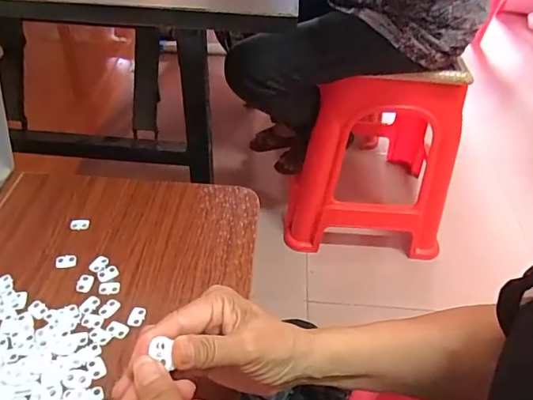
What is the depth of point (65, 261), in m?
0.453
